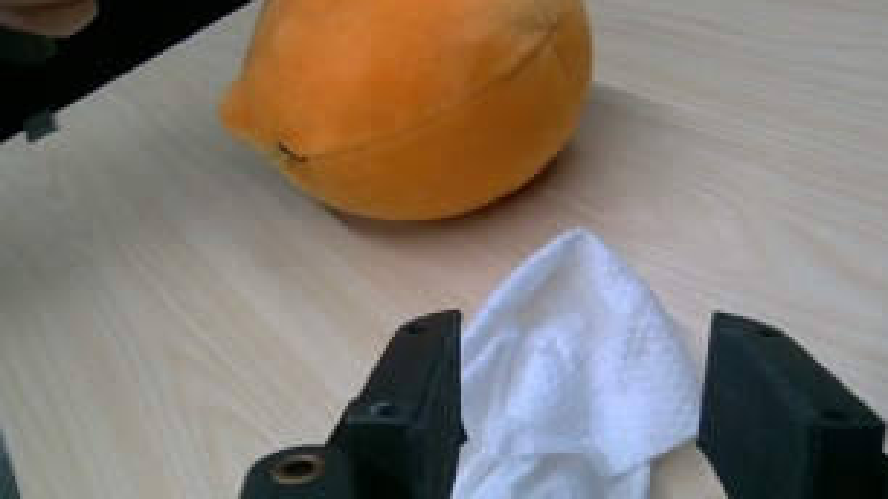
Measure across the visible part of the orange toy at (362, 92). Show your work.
Physical size ≈ 14.4 cm
Edges: (227, 92), (584, 92)
Size in pixels = 584 - 227 = 357 px
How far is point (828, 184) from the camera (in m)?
0.23
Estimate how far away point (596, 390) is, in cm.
18.0
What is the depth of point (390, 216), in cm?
24.9
